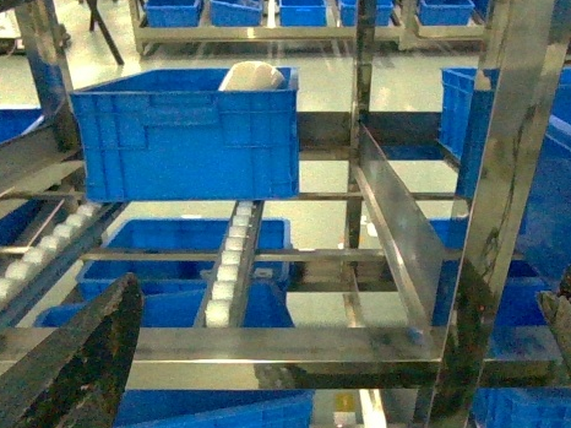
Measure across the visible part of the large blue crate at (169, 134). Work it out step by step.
Physical size ≈ 30.0 cm
Edges: (82, 136), (295, 133)
Apparent size = sqrt((295 - 82)^2 + (136 - 133)^2) = 213 px
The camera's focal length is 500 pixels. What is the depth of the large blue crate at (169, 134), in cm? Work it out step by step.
Depth = focal length * physical size / apparent size = 500 * 30.0 / 213 = 70.4 cm
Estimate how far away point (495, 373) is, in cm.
43.1
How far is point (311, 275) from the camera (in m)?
1.370
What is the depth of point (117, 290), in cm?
9.0
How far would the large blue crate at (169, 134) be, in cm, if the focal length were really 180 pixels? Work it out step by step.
Depth = focal length * physical size / apparent size = 180 * 30.0 / 213 = 25.4 cm
